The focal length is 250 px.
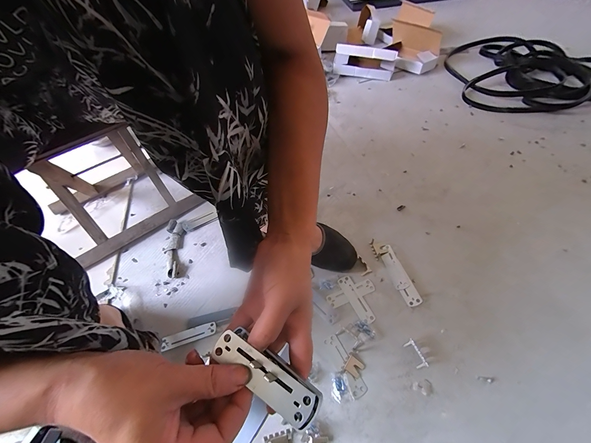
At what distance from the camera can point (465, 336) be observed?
1.407 ft

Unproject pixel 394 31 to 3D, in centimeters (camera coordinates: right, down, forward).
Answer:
(41.6, -79.6, 106.0)

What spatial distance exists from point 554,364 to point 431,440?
230 millimetres

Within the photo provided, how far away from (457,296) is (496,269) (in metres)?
0.10

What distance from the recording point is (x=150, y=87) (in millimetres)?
192

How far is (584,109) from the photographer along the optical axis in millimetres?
786

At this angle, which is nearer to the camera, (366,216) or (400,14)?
(366,216)

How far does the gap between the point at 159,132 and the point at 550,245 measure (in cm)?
72.4

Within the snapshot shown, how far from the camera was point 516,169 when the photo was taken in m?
0.67

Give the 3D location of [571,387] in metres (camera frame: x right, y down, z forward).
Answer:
(0.411, 0.247, 0.377)

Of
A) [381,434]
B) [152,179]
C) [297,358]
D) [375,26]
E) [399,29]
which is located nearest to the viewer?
[297,358]

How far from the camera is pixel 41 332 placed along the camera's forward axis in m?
0.17

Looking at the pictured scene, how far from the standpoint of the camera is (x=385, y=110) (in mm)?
865

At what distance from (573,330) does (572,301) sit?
2.03 inches

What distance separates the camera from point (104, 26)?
0.16 metres

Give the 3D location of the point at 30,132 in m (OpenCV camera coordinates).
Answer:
(-0.324, -0.108, 0.310)

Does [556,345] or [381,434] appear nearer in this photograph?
[381,434]

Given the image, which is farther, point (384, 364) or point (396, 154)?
point (396, 154)

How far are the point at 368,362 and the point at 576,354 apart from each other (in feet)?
1.06

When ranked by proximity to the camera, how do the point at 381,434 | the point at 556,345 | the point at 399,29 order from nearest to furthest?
the point at 381,434, the point at 556,345, the point at 399,29

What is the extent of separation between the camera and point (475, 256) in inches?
20.22

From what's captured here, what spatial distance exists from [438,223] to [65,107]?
0.70 m

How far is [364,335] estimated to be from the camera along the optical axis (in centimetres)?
43.6
